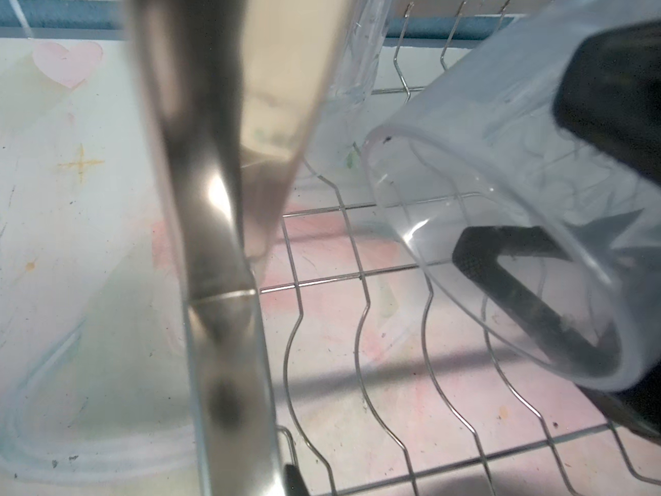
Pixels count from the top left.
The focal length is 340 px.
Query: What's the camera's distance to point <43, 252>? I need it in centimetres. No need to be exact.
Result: 18
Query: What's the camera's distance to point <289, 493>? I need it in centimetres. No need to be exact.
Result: 7
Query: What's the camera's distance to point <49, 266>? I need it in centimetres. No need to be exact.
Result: 18
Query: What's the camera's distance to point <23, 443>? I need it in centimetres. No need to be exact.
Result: 14
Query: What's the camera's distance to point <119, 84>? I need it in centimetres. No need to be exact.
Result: 25
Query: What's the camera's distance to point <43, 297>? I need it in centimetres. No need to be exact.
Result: 17
